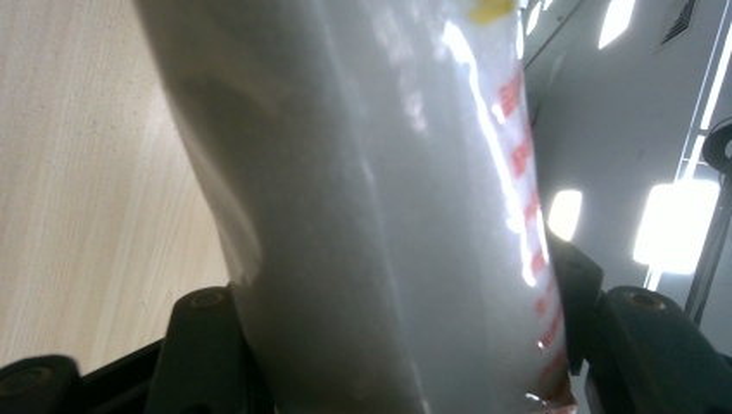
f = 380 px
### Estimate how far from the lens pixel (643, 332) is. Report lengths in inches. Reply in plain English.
Pixel (643, 332) lies at roughly 2.5 inches from the camera.

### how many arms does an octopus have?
eight arms

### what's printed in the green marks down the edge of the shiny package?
the marks down that edge are actually red, and they're too blurry to read.

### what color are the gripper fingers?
the gripper fingers are black.

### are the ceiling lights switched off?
no, they're on

